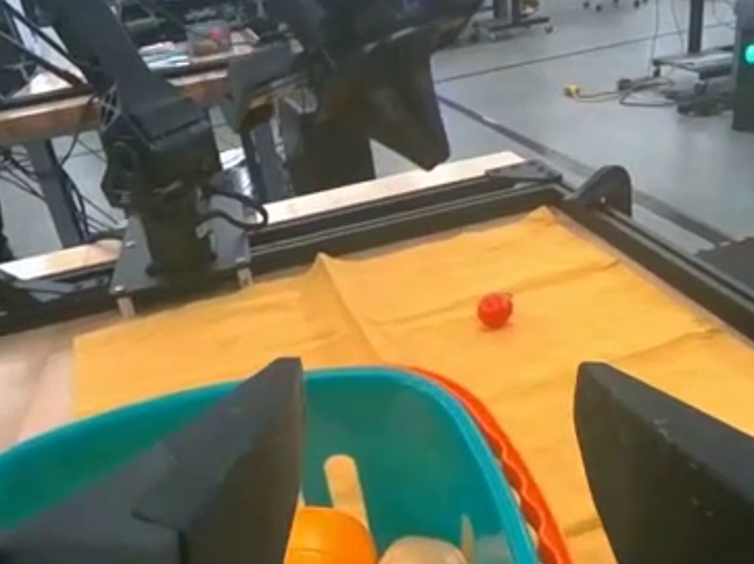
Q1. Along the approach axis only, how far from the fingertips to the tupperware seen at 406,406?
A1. ~6.3 in

